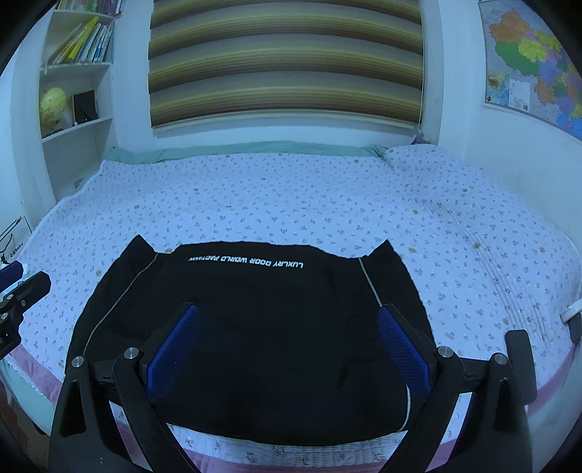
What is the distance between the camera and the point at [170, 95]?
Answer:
81.1 centimetres
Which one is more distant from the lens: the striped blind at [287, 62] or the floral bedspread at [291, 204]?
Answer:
The striped blind
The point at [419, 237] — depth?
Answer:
50.7 centimetres
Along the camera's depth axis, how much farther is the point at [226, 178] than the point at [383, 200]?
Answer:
13.6 centimetres
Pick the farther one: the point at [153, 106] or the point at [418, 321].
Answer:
The point at [153, 106]
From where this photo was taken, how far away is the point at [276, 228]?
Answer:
55.5 centimetres
